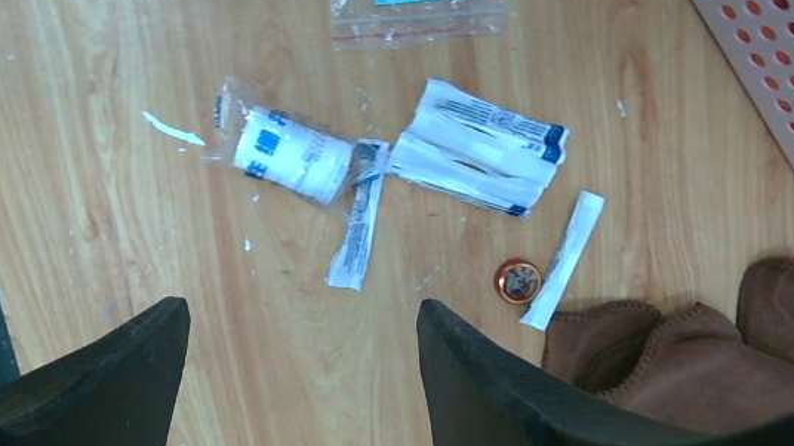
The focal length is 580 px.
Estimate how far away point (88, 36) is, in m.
0.285
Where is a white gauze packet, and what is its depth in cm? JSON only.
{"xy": [588, 209], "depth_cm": 32.1}
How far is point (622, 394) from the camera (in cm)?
30.8
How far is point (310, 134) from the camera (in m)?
0.277
